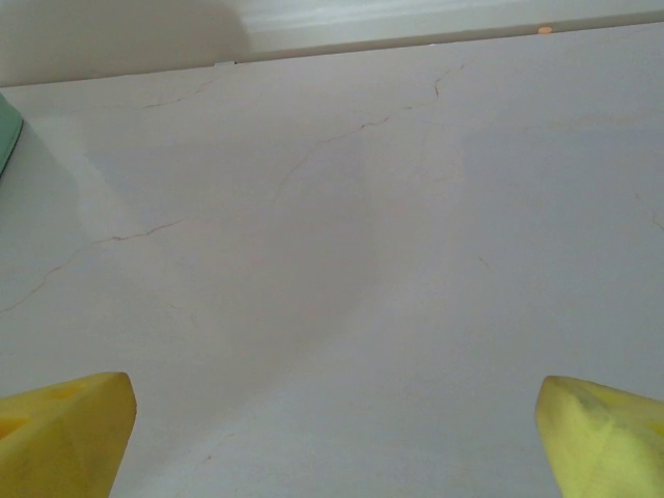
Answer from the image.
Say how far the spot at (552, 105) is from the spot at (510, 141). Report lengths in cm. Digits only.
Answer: 5.0
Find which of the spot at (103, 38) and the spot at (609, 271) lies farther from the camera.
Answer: spot at (103, 38)
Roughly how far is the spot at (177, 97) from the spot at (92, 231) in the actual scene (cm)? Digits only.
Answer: 17.1
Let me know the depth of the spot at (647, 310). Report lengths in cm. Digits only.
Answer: 17.6
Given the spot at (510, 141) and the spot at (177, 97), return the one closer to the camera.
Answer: spot at (510, 141)
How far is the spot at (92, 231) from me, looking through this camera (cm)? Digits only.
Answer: 27.6
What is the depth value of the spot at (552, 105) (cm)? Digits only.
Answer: 27.9
